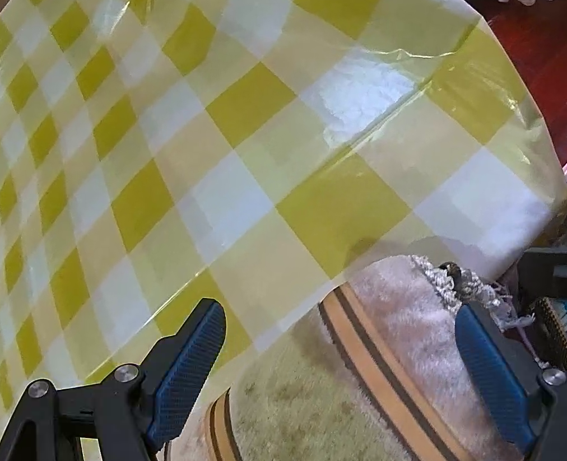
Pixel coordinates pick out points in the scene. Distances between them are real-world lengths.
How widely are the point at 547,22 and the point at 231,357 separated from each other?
1.313 meters

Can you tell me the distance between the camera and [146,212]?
0.241 meters

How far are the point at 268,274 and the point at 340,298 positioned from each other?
0.239 ft

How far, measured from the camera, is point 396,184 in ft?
0.566

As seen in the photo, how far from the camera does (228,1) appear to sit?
0.754 feet

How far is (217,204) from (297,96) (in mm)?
87

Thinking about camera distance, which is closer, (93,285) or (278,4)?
(278,4)

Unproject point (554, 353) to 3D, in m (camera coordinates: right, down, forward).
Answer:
(0.131, 0.065, 0.124)

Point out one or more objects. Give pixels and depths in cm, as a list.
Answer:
- glossy yellow-and-white checked cloth (233, 138): 22.5 cm

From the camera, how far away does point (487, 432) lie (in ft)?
0.267

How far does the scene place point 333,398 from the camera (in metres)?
0.106

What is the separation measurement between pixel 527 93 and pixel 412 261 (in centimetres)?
12.4

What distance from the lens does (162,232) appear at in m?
0.229

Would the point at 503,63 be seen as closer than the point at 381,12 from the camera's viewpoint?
Yes

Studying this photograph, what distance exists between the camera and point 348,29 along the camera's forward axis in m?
0.196

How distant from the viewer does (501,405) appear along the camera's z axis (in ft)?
0.219

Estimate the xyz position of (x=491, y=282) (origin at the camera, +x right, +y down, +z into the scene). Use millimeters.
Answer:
(102, 28, 148)
